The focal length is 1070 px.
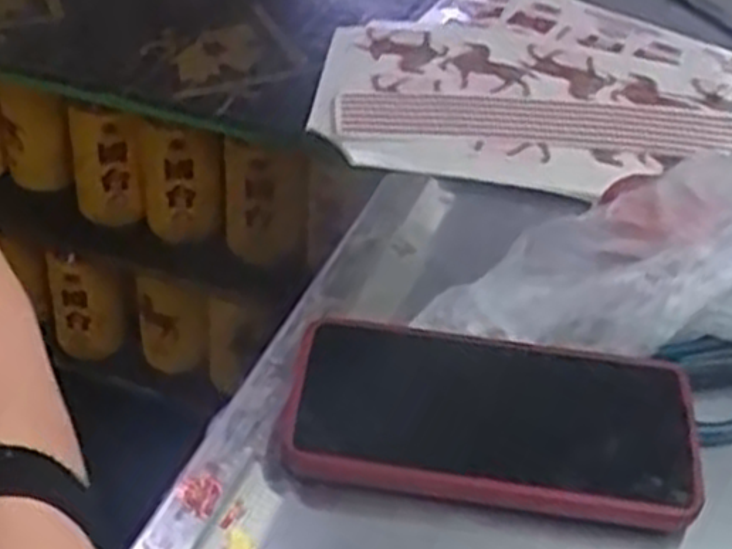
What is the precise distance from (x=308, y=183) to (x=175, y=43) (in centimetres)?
24.9

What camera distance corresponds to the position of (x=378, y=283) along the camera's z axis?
540 millimetres

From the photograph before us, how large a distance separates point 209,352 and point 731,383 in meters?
0.830

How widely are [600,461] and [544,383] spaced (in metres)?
0.048

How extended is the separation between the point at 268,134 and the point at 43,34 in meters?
0.321

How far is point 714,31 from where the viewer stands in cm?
83.0

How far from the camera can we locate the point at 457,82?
2.255ft

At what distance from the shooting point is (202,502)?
1.370 feet

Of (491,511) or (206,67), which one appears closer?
(491,511)

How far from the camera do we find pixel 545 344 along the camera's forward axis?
19.64 inches

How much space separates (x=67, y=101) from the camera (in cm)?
114.1

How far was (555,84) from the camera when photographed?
2.279 ft

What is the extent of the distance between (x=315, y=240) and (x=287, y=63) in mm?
202

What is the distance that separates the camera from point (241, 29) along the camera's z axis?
48.75 inches

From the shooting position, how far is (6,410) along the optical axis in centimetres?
33.8

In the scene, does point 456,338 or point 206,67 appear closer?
point 456,338

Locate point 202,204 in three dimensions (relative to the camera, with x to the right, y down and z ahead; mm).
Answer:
(-179, -76, 1159)

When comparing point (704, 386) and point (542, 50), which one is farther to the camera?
point (542, 50)

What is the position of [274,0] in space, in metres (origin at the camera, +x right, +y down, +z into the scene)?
(-0.118, -0.353, 1.373)

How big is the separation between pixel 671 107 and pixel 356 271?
10.79 inches

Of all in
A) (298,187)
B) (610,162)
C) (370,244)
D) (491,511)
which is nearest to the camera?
(491,511)

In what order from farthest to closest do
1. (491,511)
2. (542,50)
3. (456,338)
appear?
(542,50) > (456,338) > (491,511)

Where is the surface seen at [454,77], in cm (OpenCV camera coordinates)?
(5.7, -12.7, 69.2)
